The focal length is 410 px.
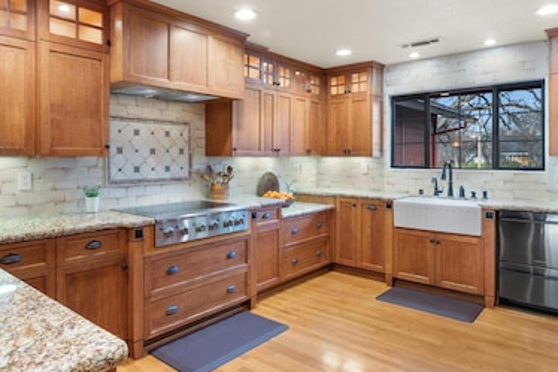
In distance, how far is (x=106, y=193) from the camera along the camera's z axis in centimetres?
323

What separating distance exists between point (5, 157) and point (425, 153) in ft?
14.0

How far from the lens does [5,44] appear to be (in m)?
2.31

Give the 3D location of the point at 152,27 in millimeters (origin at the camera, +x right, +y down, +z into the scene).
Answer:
(-949, -1186, 2925)

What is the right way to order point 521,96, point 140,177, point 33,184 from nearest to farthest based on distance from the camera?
point 33,184
point 140,177
point 521,96

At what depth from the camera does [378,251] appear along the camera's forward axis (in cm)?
458

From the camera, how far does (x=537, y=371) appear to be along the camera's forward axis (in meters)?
2.82

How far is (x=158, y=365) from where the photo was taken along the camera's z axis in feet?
8.80

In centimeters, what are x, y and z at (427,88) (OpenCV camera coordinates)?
(168, -113, 488)

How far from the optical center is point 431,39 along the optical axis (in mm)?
4039

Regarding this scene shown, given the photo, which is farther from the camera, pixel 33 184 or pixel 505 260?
pixel 505 260

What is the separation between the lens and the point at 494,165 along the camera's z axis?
4.53 metres

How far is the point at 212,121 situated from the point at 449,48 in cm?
257

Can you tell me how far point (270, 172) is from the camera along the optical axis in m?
4.95

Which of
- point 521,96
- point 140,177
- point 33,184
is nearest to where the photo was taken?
point 33,184

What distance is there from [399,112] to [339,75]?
862 millimetres

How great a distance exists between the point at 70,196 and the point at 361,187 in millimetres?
3554

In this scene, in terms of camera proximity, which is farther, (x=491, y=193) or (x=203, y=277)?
(x=491, y=193)

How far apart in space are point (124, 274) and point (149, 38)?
5.58 feet

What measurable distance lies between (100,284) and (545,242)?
3533 mm

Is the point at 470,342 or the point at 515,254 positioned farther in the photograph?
the point at 515,254

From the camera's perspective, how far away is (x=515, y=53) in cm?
428

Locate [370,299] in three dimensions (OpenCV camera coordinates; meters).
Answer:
(0.83, 1.05, 4.04)
